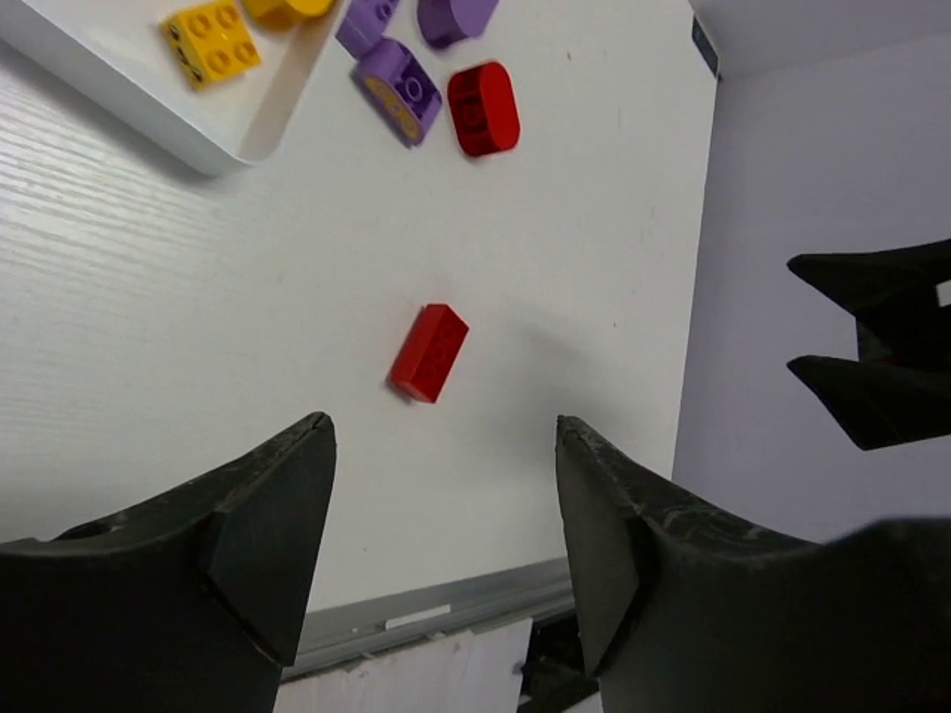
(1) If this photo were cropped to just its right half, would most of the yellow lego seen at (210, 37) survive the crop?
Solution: No
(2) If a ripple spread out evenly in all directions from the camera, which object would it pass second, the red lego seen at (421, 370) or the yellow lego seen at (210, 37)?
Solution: The red lego
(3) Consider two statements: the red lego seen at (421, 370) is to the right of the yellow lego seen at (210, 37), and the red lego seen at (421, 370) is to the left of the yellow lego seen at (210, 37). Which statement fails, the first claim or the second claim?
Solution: The second claim
